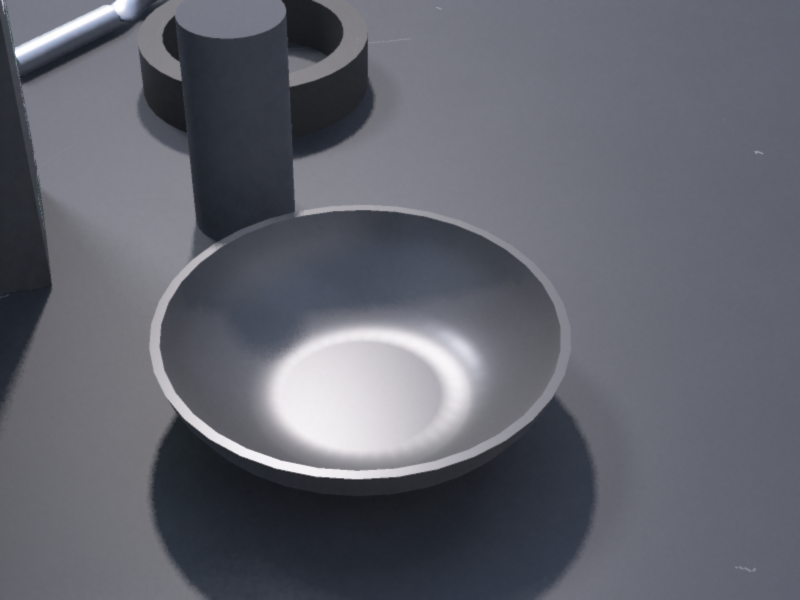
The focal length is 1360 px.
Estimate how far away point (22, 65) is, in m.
0.58
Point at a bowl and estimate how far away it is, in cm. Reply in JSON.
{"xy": [360, 348], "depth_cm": 44.5}
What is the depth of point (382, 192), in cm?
52.2
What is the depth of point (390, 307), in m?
0.46
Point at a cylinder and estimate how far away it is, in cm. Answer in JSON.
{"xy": [236, 111], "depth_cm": 45.9}
